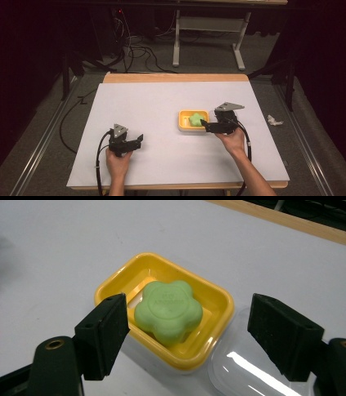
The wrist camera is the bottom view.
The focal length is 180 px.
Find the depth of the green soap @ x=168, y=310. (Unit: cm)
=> Estimated at 16.5 cm.
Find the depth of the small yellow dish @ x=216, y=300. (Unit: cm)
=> Estimated at 19.1 cm.
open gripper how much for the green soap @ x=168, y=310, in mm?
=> About 65 mm.
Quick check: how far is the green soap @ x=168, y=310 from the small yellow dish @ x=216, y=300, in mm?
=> I'd say 58 mm.
